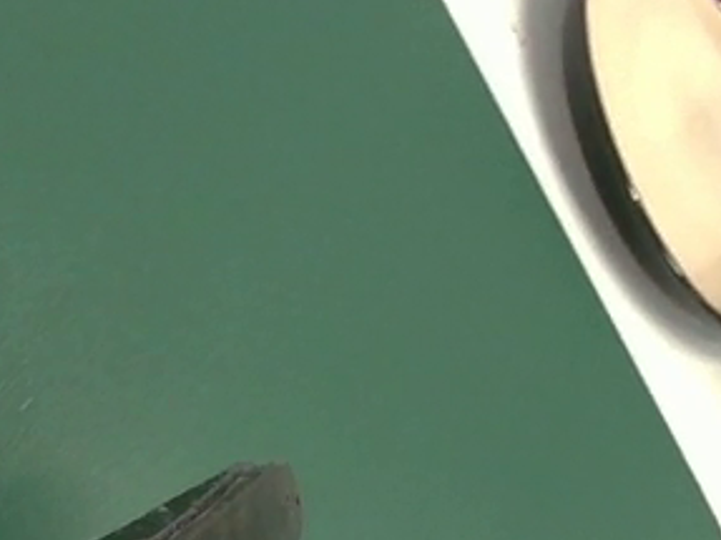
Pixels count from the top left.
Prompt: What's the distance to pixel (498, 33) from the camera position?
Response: 351mm.

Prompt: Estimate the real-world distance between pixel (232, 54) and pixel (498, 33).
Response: 119mm.

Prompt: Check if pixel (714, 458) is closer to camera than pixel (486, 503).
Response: No.

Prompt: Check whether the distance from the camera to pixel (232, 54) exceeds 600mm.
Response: No.

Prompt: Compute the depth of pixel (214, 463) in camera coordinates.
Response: 227mm.

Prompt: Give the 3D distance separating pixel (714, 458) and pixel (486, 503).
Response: 137mm.

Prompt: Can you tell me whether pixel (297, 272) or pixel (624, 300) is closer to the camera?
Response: Pixel (297, 272).

